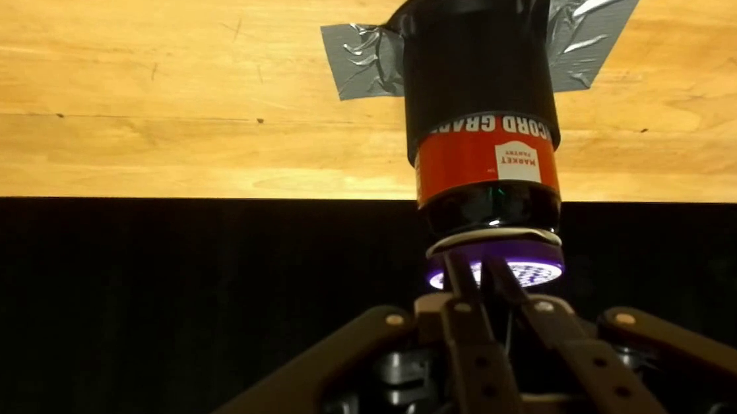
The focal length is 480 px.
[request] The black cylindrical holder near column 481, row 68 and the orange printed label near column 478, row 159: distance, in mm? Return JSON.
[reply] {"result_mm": 45}
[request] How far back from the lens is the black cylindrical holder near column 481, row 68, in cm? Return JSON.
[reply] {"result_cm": 22.6}
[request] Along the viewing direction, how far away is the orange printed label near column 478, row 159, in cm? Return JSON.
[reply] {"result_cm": 21.5}
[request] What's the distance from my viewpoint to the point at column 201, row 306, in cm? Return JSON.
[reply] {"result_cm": 74.5}
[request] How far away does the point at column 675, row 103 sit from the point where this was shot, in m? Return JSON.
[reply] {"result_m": 0.336}
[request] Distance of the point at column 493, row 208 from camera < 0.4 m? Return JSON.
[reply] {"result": true}
